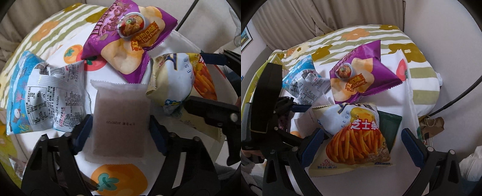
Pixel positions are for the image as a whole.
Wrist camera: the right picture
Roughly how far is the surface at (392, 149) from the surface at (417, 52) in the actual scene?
61.6 cm.
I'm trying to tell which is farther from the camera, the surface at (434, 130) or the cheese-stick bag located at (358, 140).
The surface at (434, 130).
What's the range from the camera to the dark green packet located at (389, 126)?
16.0 cm.
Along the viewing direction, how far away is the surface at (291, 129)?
18.8 cm.
